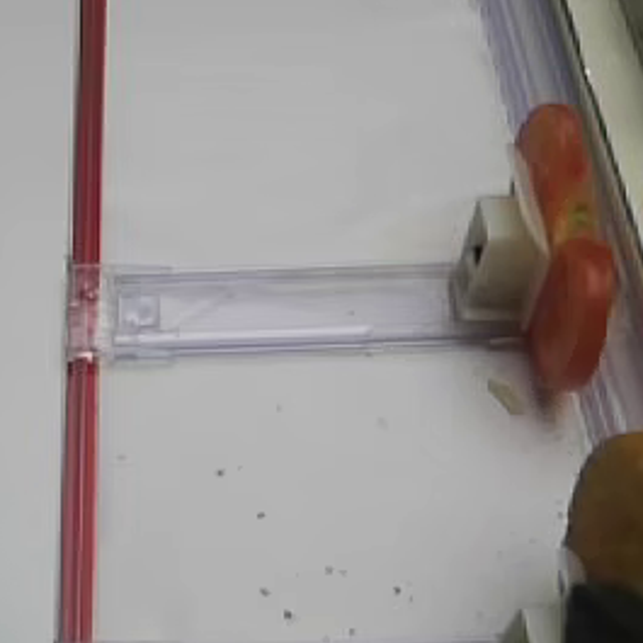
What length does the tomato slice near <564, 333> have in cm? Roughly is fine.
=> It measures roughly 5 cm.
